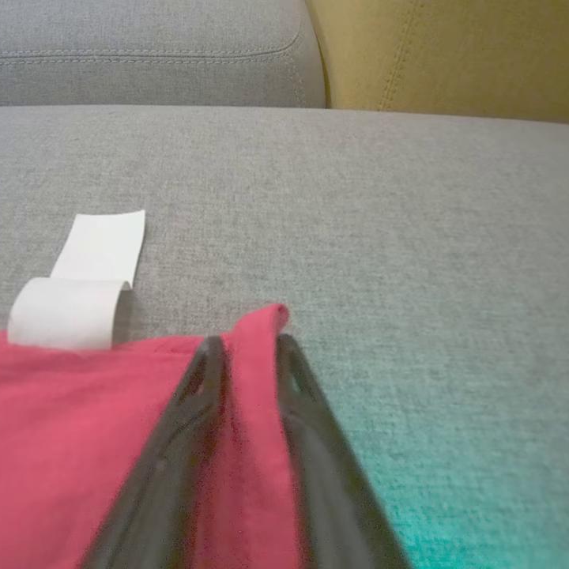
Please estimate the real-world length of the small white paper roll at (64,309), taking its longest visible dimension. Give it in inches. ~1.1in.
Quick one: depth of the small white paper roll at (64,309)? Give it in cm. ~10.2cm.
